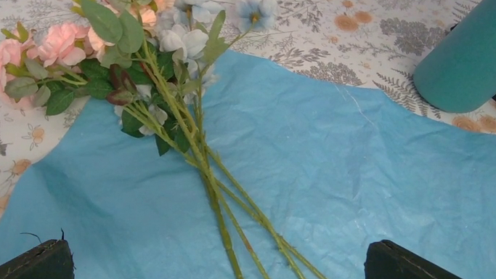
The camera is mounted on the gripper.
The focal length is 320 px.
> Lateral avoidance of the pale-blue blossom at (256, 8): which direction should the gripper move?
left
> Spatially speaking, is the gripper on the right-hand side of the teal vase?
No
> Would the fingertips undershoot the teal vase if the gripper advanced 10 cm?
Yes
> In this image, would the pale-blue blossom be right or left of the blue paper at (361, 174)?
left
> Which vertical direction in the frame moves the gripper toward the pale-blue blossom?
up
